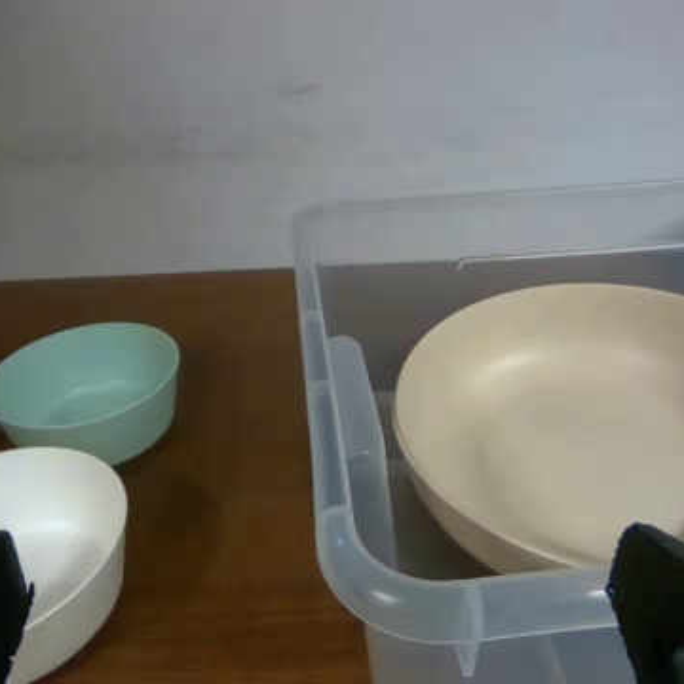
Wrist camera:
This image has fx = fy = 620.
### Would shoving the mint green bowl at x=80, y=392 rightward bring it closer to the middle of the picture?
Yes

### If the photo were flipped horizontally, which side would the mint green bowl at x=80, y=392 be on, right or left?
Right

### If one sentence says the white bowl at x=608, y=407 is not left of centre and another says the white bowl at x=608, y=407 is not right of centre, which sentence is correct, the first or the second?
The first

